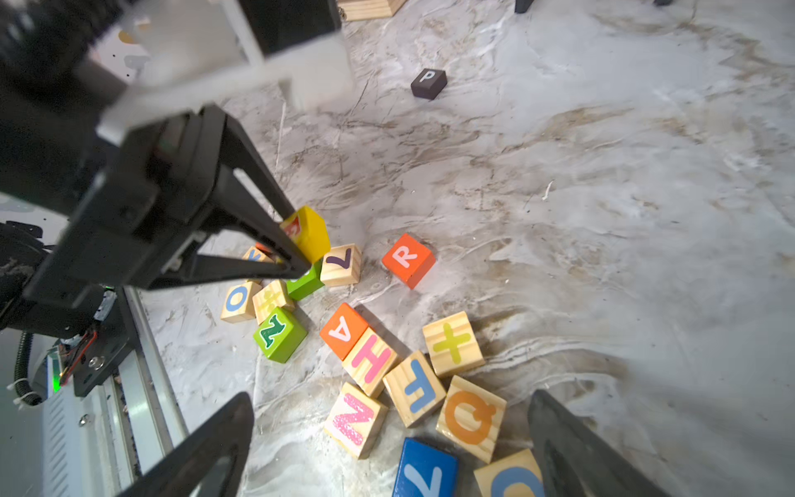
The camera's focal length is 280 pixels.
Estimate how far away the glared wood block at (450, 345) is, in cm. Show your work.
Actual size ≈ 2.9 cm
Edges: (429, 353), (474, 337)
Apparent size = √((474 − 429)² + (353 − 337)²) = 48 px
Depth = focal length × actual size ÷ apparent size = 280 × 2.9 ÷ 48 = 16.9 cm
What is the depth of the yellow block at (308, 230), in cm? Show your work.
Actual size ≈ 3.2 cm
Edges: (293, 213), (326, 252)
Apparent size = √((326 − 293)² + (252 − 213)²) = 51 px
Depth = focal length × actual size ÷ apparent size = 280 × 3.2 ÷ 51 = 17.6 cm
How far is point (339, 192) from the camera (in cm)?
30.1
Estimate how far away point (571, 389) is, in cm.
15.1
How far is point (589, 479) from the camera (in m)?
0.068
